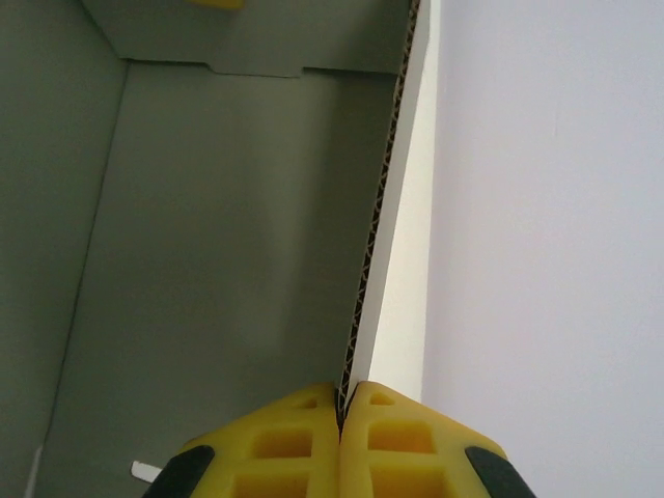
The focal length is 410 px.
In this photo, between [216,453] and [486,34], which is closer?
[216,453]

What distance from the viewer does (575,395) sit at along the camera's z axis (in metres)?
0.474

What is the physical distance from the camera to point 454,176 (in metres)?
0.470

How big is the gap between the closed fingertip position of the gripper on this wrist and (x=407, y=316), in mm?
369

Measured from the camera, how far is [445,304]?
0.515m

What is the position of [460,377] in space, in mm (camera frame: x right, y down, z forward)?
(166, 170, 534)

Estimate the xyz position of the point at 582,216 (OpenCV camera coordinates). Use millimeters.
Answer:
(262, -34, 423)

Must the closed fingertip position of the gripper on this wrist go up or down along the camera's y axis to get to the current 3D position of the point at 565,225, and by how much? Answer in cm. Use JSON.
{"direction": "up", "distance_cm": 6.0}

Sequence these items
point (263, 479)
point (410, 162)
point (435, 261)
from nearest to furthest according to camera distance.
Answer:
1. point (263, 479)
2. point (410, 162)
3. point (435, 261)

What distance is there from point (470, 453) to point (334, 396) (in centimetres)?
3.0

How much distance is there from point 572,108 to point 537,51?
0.219 ft

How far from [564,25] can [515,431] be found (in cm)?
47.2

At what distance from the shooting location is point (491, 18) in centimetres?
41.1

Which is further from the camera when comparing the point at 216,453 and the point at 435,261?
the point at 435,261

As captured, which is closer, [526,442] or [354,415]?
[354,415]

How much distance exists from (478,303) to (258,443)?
0.467 m

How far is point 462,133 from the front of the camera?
45.4cm

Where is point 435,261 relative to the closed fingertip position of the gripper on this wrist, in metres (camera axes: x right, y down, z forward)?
(0.125, -0.019, 0.413)

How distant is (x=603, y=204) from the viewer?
0.413 metres

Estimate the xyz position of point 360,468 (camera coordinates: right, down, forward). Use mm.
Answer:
(4, 32, 58)

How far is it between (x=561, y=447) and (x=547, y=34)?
1.559 feet

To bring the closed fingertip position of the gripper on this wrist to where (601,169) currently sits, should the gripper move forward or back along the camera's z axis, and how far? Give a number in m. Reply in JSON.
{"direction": "forward", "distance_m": 0.312}

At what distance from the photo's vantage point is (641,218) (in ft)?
1.319

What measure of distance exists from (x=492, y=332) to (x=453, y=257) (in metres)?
0.105

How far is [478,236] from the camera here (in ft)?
1.560

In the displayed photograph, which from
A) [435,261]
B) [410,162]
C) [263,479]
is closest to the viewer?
[263,479]

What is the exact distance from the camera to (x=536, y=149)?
0.426 metres
